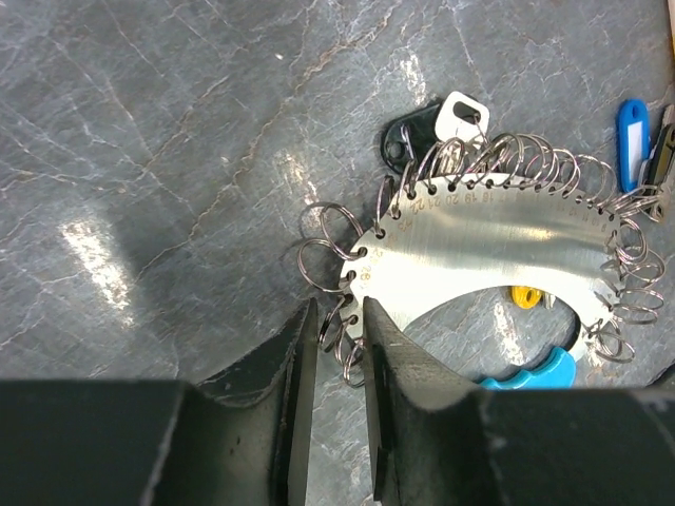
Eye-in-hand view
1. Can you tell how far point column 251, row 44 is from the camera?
around 13.4 cm
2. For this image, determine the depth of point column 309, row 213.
around 15.2 cm
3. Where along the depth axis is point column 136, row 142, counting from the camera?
around 12.6 cm
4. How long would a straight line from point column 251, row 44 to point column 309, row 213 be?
around 5.9 cm
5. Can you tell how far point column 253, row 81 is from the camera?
around 13.7 cm
